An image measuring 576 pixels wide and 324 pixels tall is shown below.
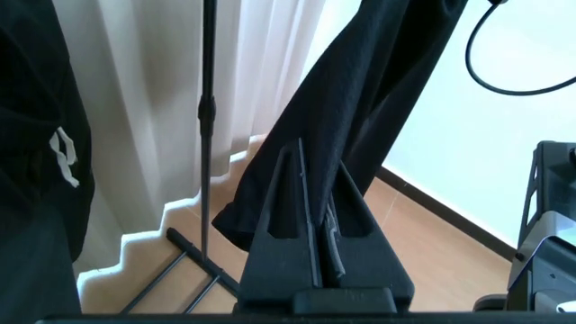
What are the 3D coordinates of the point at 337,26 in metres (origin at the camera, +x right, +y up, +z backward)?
(0.227, 0.603, -1.294)

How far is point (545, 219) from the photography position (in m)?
0.418

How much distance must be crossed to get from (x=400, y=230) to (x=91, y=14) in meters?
1.446

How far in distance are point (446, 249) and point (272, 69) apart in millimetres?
1206

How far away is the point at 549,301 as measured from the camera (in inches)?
13.69

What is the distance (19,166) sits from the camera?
0.242 metres

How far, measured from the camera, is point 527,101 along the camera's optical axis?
1.049 m

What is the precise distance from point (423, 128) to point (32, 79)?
1371 mm

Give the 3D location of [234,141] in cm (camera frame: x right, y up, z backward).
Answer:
(-24.2, 9.5, -137.1)

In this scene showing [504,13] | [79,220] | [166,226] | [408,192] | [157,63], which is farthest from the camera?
[408,192]

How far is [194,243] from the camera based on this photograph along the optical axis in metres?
1.186

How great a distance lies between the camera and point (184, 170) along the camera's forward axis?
1.118 m

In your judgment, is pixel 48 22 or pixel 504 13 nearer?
pixel 48 22

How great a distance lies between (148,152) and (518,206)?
1.517 metres

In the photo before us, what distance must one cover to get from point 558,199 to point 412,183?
1.118 m

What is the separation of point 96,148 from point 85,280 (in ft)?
2.013

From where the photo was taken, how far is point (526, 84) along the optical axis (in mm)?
1016

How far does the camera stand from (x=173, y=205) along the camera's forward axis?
4.103ft

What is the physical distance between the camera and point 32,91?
27.7cm

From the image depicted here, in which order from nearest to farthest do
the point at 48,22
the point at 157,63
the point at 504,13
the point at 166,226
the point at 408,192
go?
the point at 48,22
the point at 157,63
the point at 504,13
the point at 166,226
the point at 408,192

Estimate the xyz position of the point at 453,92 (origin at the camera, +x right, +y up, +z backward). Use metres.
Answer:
(0.675, 0.281, -1.170)

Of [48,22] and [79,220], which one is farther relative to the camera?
[79,220]

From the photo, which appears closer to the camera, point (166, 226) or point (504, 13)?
point (504, 13)
